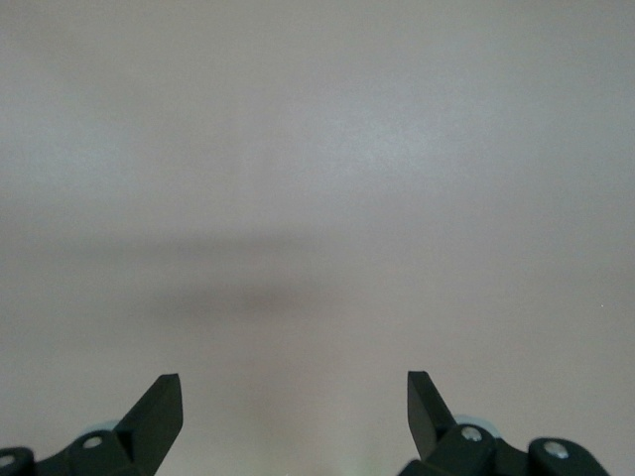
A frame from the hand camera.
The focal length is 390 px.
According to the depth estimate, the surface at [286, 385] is 25 in from the camera.
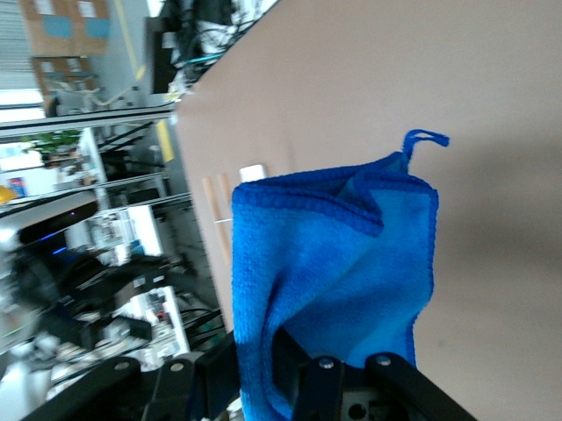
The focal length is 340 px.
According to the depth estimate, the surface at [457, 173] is 19 in from the camera.
